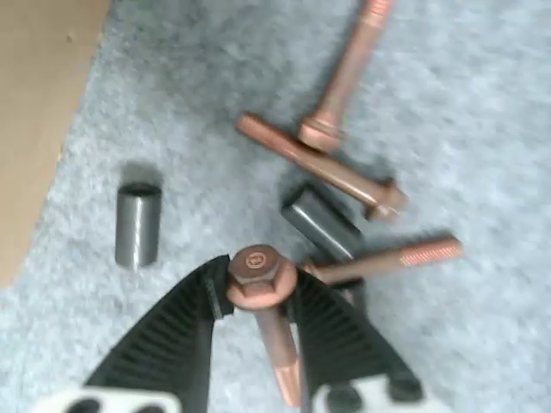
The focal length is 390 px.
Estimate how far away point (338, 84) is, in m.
0.14
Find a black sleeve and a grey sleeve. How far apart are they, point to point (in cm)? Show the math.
Black sleeve: pixel (320, 222), depth ≈ 16.0 cm
Grey sleeve: pixel (139, 224), depth ≈ 15.8 cm
Difference in the image plane ≈ 7.4 cm
Depth difference = 16.0 − 15.8 = 0.2 cm
Distance = √(difference in the image plane² + depth difference²) = √(7.4² + 0.2²) = 7.4 cm
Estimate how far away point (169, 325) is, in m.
0.10
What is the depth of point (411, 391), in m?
0.07
